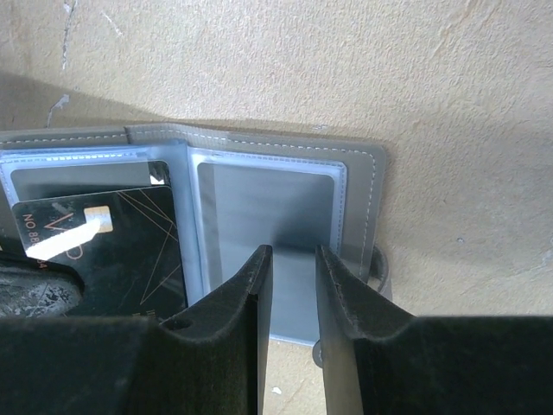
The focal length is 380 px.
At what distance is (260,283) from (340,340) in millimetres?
38

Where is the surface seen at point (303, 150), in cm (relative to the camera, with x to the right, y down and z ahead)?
(1.0, -2.1, 14.1)

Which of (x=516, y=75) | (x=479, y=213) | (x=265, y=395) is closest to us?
(x=516, y=75)

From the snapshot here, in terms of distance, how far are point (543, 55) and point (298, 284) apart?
0.12 meters

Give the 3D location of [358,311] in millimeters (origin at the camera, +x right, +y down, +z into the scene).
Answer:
(18, 23, 80)

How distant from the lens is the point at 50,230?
0.14 m

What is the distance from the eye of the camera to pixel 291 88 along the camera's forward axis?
5.29 inches

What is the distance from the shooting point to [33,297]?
141 millimetres

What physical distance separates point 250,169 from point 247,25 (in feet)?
0.17

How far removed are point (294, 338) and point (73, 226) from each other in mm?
110

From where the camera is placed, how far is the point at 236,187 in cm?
15.1

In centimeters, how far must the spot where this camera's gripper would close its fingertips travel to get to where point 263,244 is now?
1.6

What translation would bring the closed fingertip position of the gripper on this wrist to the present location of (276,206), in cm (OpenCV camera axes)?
(-0.7, -1.8, 0.2)

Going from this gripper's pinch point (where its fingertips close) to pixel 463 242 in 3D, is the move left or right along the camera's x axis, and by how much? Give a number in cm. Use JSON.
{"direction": "right", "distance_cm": 6.8}

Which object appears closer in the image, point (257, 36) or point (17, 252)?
point (257, 36)

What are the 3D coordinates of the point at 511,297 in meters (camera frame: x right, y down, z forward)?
(0.099, 0.038, 0.152)

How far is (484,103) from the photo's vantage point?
4.76 inches

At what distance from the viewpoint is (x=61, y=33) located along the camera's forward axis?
0.479ft

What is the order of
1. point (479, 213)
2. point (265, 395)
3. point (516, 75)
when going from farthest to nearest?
point (265, 395) > point (479, 213) > point (516, 75)

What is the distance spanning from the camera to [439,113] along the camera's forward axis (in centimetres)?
12.6

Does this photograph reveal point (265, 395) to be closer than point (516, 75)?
No

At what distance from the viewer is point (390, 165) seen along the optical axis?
0.14 meters

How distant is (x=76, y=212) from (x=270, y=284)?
3.03 inches

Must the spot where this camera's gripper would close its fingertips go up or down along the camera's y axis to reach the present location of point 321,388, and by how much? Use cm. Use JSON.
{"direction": "down", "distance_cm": 8.4}

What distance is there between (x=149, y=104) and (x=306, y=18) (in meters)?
0.07

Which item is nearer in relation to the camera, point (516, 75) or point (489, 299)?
point (516, 75)

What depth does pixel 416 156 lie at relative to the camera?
0.13m
